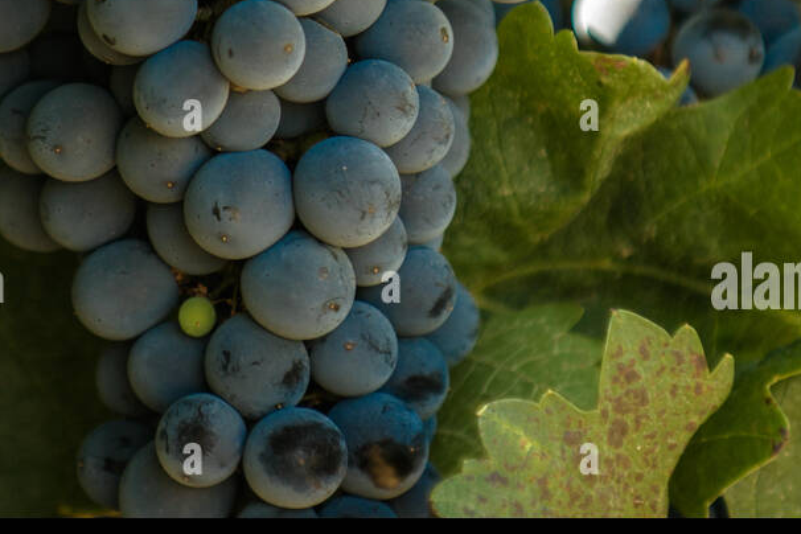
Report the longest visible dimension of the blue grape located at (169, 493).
1.4 cm
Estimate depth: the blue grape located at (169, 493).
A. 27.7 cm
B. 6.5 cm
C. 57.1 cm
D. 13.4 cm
A.
